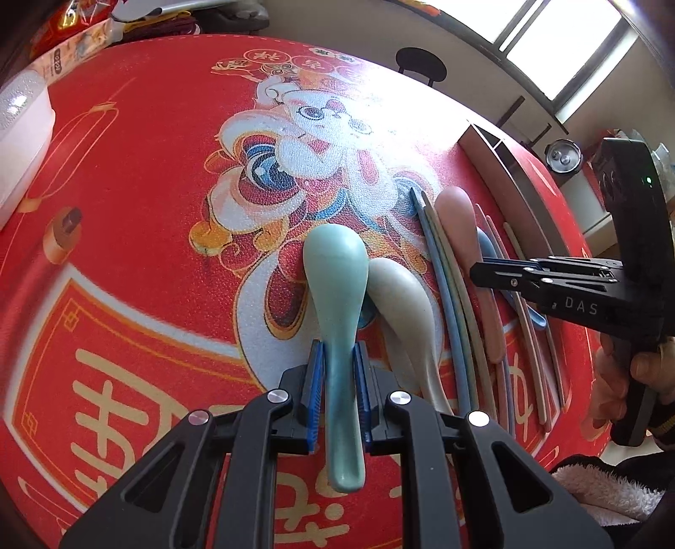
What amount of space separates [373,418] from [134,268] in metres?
0.14

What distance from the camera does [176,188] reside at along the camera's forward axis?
14.3cm

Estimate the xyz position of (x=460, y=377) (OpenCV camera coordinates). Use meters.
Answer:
(0.083, 0.064, 0.150)

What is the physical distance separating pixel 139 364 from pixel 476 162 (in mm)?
411

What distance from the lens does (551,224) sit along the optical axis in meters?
0.26

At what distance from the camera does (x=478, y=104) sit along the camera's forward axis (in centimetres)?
103.5

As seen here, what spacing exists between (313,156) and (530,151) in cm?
153.3

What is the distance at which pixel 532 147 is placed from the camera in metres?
1.20

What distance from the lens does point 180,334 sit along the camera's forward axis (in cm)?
11.2

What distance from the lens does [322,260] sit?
0.434 ft

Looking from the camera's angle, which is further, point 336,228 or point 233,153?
point 233,153

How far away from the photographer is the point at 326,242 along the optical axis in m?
0.14

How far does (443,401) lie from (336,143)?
0.725 ft

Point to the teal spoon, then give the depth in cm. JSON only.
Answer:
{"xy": [335, 270], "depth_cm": 12.9}

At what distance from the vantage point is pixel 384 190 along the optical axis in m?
0.20

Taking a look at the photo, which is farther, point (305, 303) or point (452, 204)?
point (452, 204)

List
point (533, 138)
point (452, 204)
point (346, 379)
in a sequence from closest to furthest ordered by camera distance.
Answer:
point (346, 379) < point (452, 204) < point (533, 138)

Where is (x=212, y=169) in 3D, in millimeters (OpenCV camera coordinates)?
(-87, -79, 158)

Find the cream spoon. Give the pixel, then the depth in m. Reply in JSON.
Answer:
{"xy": [401, 304], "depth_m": 0.142}
